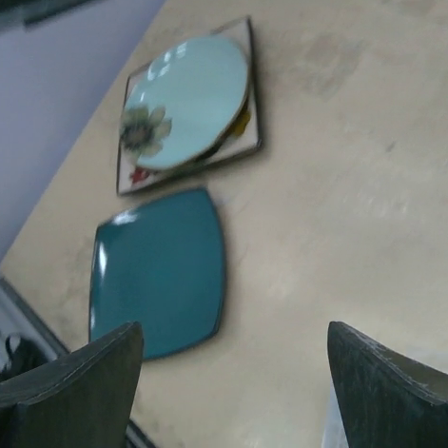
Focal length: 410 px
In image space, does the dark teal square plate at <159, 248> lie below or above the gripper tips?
above
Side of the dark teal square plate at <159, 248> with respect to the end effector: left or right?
left
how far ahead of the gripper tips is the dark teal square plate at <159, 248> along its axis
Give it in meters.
approximately 0.250m
